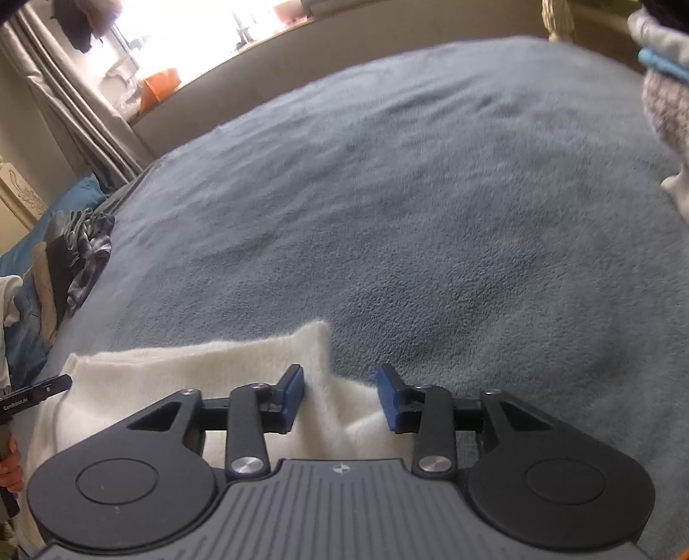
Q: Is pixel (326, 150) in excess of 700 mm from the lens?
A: no
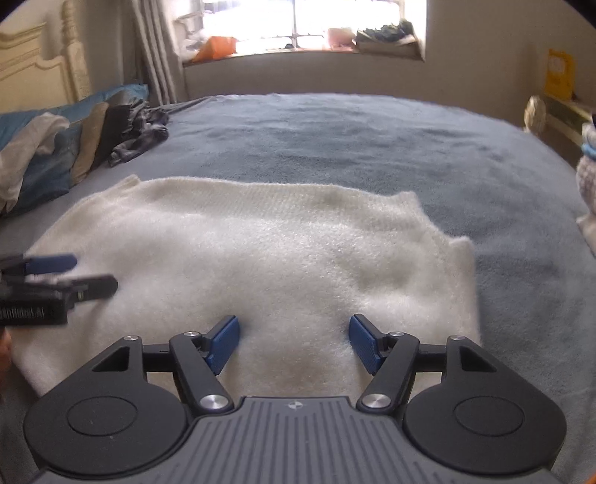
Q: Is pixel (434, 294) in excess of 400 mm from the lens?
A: no
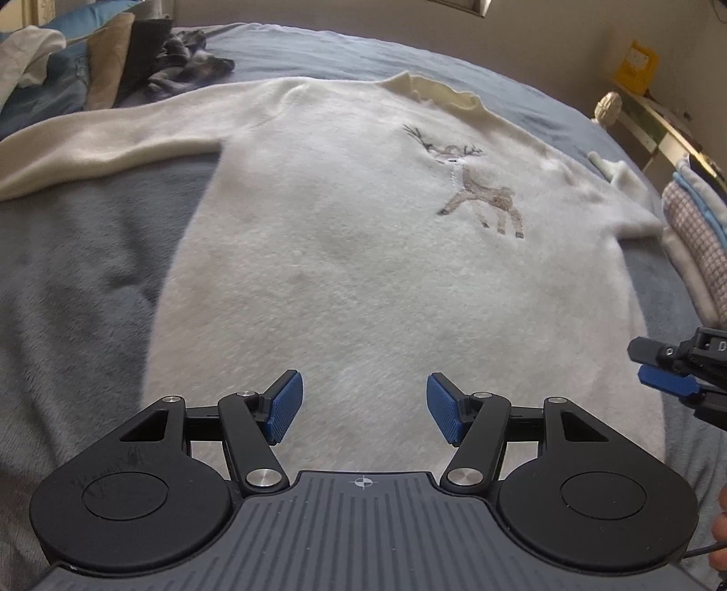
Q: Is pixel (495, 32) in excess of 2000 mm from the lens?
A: no
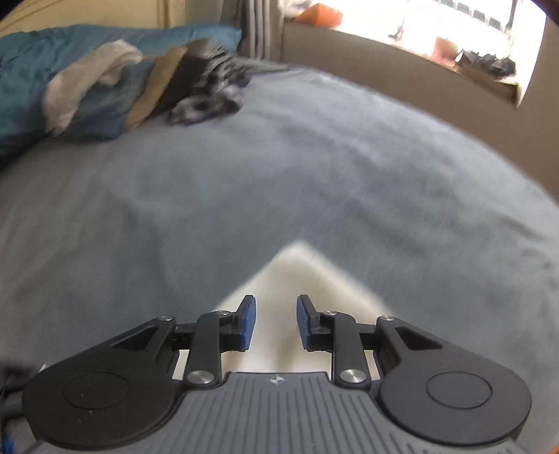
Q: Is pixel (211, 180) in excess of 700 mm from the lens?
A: no
